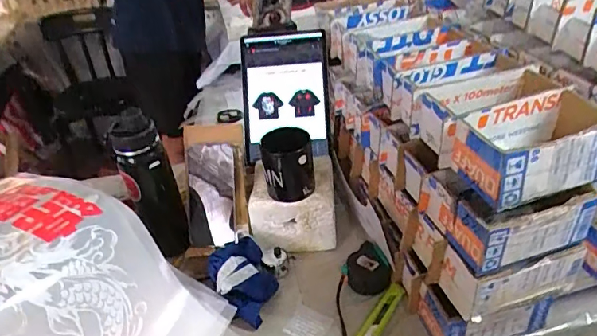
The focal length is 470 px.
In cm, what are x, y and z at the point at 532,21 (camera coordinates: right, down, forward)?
(34.5, -21.7, 69.6)

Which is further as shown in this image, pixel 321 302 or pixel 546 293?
pixel 321 302

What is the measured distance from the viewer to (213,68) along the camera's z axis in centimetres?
154.1

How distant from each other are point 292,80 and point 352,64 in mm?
124

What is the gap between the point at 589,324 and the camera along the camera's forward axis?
67.4cm

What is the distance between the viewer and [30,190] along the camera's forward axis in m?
0.695

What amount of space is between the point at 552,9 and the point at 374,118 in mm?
297

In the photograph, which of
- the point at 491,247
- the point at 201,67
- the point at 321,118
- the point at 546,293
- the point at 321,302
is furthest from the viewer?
the point at 201,67

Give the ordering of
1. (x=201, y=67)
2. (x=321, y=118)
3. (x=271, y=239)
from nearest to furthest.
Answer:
(x=271, y=239), (x=321, y=118), (x=201, y=67)

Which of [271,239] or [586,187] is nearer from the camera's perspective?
[586,187]

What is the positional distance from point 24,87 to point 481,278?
8.196ft

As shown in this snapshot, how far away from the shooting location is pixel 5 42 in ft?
7.482

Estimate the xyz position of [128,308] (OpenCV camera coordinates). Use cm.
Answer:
(-23.4, 19.3, 64.7)

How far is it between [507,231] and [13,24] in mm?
2489

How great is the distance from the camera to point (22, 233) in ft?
1.966

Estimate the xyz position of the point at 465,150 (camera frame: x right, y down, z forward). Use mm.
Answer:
(192, -21, 541)

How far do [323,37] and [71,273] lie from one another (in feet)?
1.925

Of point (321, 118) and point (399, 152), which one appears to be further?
point (321, 118)

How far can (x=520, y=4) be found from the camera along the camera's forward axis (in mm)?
731

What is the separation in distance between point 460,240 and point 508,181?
111mm

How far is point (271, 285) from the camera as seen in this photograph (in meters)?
0.712

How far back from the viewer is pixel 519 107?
0.558 meters

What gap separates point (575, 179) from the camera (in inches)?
20.32
